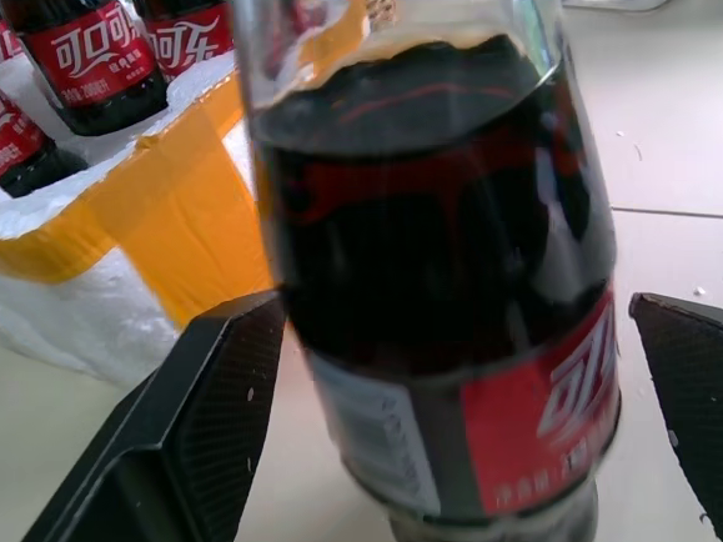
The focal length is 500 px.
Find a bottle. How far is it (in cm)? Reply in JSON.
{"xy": [78, 34], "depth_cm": 21.0}
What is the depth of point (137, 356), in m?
0.16
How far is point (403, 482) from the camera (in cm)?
7.4
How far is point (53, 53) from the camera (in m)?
0.21
